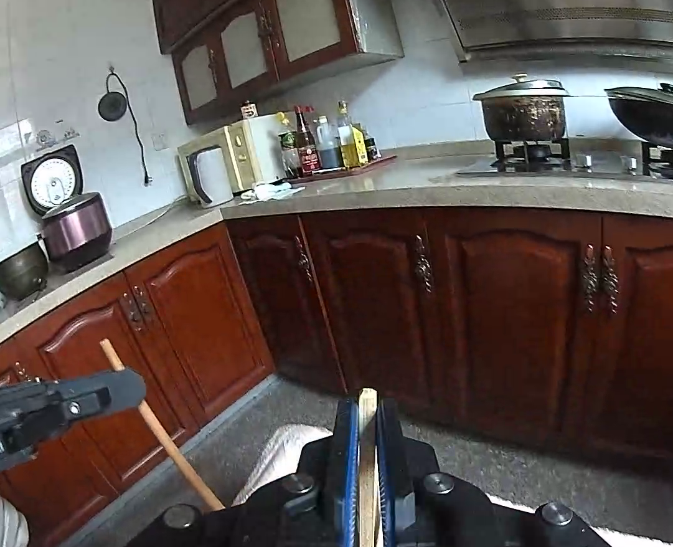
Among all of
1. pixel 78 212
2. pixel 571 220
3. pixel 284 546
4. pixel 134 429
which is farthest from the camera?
pixel 134 429

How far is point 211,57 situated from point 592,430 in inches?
76.75

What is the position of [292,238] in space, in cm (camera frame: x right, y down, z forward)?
(-13.4, -10.7, 115.3)

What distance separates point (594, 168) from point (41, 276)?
1.59m

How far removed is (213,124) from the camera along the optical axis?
71.82 inches

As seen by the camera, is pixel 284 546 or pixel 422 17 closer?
pixel 284 546

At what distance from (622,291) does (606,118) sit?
2.140 feet

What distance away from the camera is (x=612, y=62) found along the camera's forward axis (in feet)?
2.63

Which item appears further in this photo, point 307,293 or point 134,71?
point 134,71

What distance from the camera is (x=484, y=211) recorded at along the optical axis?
2.470ft

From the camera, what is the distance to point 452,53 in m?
1.13

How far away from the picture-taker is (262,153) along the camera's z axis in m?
1.44

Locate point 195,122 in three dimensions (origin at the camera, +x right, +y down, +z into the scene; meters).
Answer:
(-0.716, -0.769, 1.734)

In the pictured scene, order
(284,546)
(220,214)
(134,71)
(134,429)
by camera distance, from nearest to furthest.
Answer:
1. (284,546)
2. (134,429)
3. (220,214)
4. (134,71)

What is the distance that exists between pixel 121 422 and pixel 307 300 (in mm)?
759

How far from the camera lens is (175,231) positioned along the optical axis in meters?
1.19

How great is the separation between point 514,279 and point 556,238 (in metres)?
0.14

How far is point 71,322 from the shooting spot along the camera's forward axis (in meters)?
0.93

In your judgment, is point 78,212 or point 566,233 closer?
point 566,233

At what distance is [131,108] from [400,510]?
6.296 ft

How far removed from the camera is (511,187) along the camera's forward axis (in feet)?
2.22

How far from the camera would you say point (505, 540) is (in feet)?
0.19

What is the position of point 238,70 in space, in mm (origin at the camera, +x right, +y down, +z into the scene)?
(-410, -841, 1381)
